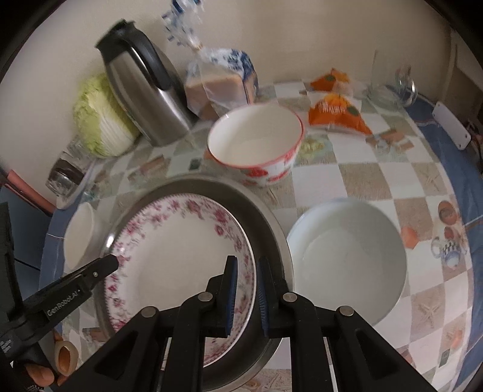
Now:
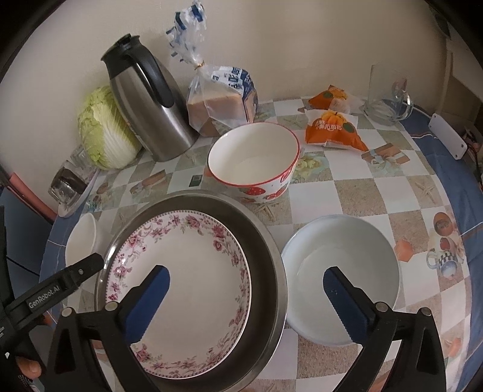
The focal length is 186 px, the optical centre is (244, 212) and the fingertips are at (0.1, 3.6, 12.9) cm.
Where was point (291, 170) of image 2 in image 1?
[295, 151]
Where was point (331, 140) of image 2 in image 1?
[334, 123]
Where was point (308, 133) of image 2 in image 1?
[311, 116]
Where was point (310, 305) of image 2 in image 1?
[316, 291]
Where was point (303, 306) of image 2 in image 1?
[309, 293]
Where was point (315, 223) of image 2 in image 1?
[320, 206]
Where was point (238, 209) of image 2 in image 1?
[240, 192]
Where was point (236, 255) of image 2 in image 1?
[239, 241]
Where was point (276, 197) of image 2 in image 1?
[279, 179]
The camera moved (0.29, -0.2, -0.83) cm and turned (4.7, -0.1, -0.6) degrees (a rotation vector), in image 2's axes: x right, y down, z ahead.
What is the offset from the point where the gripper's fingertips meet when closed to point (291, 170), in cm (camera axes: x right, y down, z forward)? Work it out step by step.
Same point in image 1: (295, 151)
Lens distortion: small
Corrected for the turn = (295, 151) rotated by (-4.7, 0.1, 0.6) degrees = (295, 168)
Disparity in x = 295 − 291 = 4 px, too small to triangulate
Estimated depth ≈ 19.5 cm
Right of the camera ≈ 5.1 cm
Down from the camera ≈ -4.6 cm
From the fingertips = (right, down, depth) − fingertips = (5.1, -4.6, 19.5) − (0.1, 3.6, 12.9) = (5.0, -8.2, 6.6) cm
Would the fingertips close on that exact spot? no
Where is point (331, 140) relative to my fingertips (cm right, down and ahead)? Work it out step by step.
Same point in image 1: (334, 123)
Lens distortion: too large to triangulate
Estimated depth ≈ 25.3 cm
Right of the camera ≈ 13.6 cm
Down from the camera ≈ -11.3 cm
From the fingertips = (right, down, depth) − fingertips = (13.6, -11.3, 25.3) − (0.1, 3.6, 12.9) = (13.5, -14.9, 12.4) cm
Would the fingertips close on that exact spot? no
